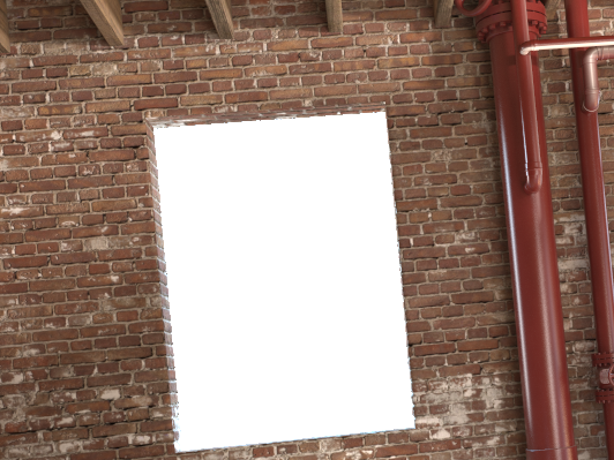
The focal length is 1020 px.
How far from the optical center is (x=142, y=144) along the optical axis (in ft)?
18.9

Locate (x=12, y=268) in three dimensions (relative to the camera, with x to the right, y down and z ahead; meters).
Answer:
(-1.54, 0.22, 5.72)

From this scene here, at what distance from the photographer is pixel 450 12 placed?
5.61 m

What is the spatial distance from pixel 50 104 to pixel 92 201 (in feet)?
1.84

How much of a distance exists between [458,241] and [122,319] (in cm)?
185

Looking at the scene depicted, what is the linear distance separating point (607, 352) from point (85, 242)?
9.33 feet

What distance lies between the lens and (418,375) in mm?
5501

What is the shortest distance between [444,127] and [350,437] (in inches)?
70.3

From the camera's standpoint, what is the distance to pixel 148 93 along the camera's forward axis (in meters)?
5.81

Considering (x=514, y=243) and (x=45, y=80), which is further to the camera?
(x=45, y=80)

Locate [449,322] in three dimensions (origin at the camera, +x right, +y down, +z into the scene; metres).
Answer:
(0.78, 0.50, 5.53)

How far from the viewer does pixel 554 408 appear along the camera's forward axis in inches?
202

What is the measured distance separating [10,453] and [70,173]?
1516 mm

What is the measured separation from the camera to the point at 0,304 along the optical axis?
5.69m

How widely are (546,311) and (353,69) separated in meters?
1.72

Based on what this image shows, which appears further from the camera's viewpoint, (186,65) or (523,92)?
(186,65)

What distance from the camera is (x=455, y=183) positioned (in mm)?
5651

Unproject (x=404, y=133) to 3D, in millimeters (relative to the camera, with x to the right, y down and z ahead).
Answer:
(537, -531, 5700)

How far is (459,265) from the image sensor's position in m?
5.58

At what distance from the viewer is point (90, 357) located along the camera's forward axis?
221 inches
